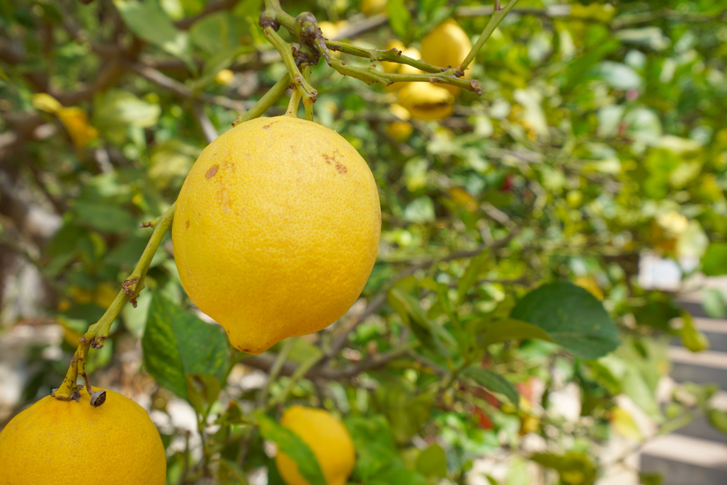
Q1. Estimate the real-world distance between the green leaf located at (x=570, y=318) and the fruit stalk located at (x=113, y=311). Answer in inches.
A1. ~9.7 in

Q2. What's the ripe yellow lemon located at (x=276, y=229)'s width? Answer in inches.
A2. ~2.9 in

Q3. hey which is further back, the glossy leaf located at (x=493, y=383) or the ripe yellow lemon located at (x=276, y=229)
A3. the glossy leaf

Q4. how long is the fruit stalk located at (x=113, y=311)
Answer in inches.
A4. ~3.2 in

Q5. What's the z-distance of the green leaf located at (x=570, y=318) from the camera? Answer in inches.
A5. ~14.1 in

